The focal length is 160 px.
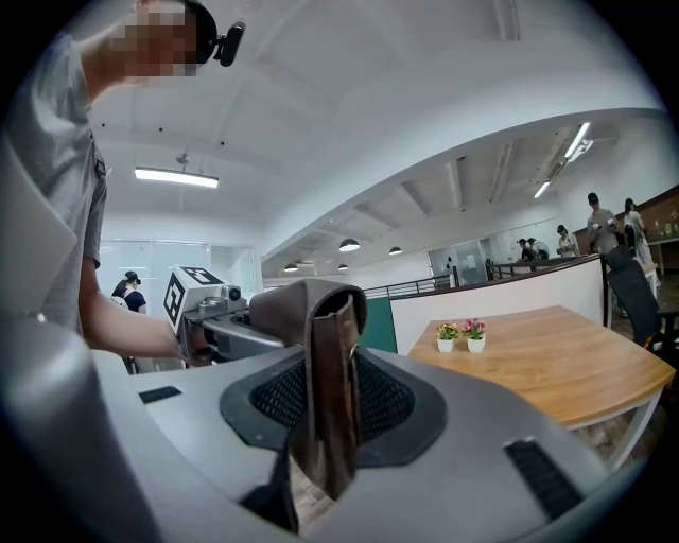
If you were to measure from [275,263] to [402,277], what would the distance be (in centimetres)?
570.4

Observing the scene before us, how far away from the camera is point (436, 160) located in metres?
1.21

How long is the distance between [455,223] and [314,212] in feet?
20.32

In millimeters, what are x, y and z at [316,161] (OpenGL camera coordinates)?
(-374, 1724, -2293)

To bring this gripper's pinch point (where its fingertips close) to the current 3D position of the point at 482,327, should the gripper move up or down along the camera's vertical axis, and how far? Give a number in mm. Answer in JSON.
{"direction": "down", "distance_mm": 203}

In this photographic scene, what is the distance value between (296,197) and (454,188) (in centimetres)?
454.7

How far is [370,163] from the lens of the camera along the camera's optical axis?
163.2cm

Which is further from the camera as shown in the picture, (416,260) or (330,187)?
(416,260)

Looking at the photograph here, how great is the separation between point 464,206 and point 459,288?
6.01 m

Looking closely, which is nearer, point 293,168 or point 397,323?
point 397,323

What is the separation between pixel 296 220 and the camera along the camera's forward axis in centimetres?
256.8

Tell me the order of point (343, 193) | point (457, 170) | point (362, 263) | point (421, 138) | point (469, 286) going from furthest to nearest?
point (362, 263) → point (457, 170) → point (343, 193) → point (421, 138) → point (469, 286)

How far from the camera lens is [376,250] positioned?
7550mm

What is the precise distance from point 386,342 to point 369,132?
2.45m

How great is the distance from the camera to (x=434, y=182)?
395.0 centimetres

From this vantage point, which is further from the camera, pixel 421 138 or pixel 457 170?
pixel 457 170

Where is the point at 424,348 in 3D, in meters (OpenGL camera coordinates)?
(0.457, -0.430, -0.751)

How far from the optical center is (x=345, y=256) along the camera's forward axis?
26.684ft

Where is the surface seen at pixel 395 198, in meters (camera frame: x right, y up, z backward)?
(1.754, 2.214, -4.706)

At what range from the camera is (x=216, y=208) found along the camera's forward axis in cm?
286.7

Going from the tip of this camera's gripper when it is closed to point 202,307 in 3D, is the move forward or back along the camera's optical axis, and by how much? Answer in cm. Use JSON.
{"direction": "forward", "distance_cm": 4.9}

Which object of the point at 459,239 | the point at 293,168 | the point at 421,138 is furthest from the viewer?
the point at 459,239

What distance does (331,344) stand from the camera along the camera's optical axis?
89 millimetres

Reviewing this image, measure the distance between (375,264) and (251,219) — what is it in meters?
5.88

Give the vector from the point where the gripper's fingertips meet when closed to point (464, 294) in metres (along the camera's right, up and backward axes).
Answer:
(0.958, -0.145, -0.935)

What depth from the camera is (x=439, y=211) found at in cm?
566.8

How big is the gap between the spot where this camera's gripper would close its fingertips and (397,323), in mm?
1489
